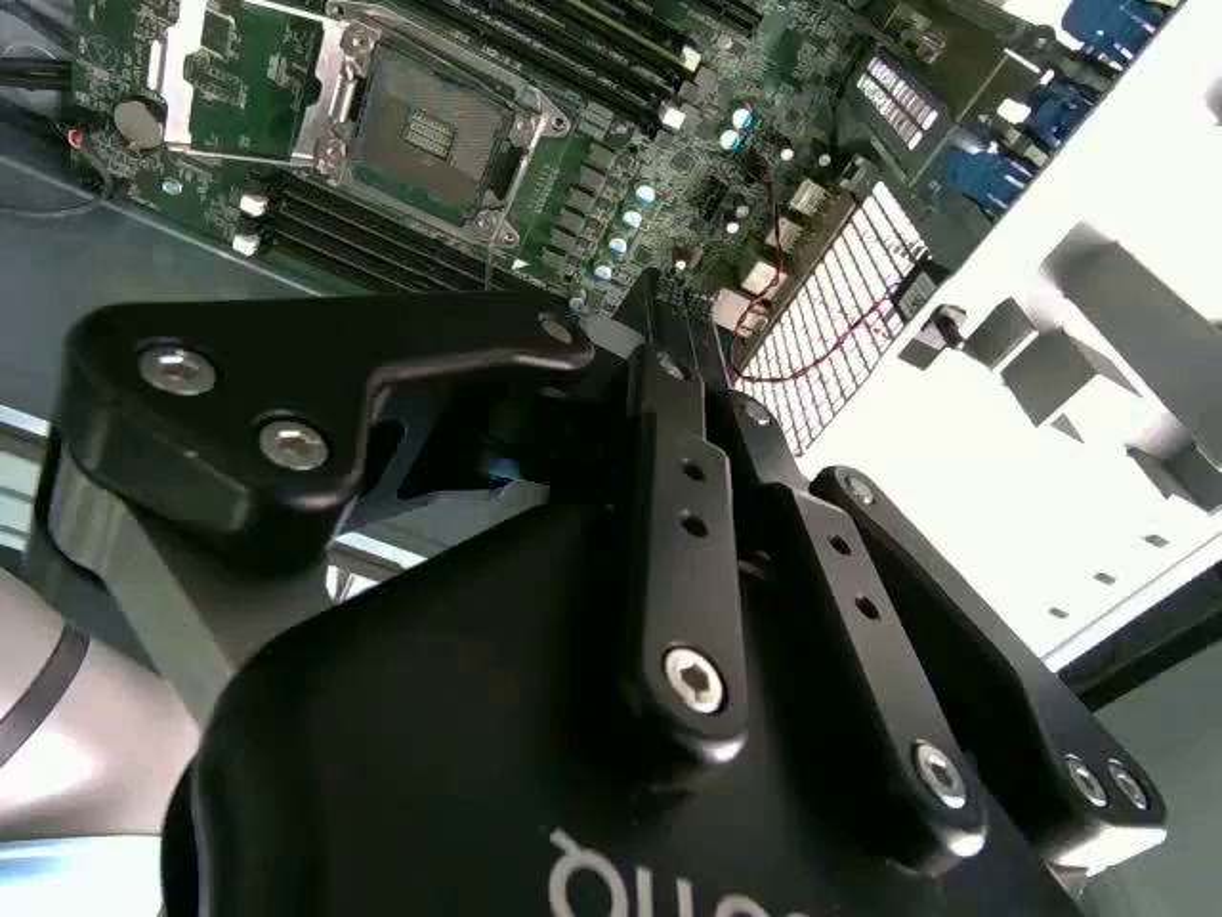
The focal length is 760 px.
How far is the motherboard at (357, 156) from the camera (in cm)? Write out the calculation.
Physical span ≈ 31.8 cm
Edge pixels: (90, 156), (827, 156)
Span in pixels = 827 − 90 = 737 px
Distance from the camera = focal length × physical span ÷ span in pixels = 760 × 31.8 ÷ 737 = 32.8 cm
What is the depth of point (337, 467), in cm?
7.4
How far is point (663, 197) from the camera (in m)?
0.331
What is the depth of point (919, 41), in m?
0.242
